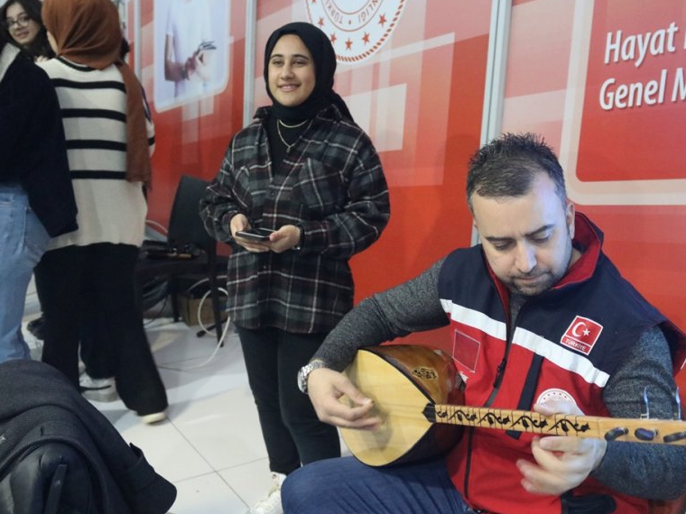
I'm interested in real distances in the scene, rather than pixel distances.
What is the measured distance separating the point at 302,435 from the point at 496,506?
79 centimetres

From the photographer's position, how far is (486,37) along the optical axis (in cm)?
204

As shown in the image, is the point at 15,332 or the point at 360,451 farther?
the point at 15,332

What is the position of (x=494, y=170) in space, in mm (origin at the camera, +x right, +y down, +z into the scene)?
(272, -155, 1056)

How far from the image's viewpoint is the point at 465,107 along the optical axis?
7.05 ft

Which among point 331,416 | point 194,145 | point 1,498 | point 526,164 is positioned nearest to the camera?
point 1,498

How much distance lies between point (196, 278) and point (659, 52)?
325 centimetres

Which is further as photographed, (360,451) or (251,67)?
(251,67)

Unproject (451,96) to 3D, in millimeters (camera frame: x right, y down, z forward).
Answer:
(406, -601, 2200)

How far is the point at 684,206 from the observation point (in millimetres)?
1504

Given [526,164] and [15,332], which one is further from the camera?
[15,332]

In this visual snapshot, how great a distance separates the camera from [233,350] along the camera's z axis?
3537mm

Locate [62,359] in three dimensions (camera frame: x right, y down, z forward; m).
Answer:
(-1.09, 0.40, 2.41)

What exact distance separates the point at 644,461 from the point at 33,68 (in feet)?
6.64

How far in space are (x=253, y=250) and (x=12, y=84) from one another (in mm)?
976

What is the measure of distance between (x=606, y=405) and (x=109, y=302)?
1.94 m

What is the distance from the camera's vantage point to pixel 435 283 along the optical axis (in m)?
1.30

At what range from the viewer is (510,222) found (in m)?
1.02

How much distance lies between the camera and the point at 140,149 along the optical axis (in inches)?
89.9

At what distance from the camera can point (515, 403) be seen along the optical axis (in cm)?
106

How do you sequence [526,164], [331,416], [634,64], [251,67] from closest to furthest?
[526,164]
[331,416]
[634,64]
[251,67]

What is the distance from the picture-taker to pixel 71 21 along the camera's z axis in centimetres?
213

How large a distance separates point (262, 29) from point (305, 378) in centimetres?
250
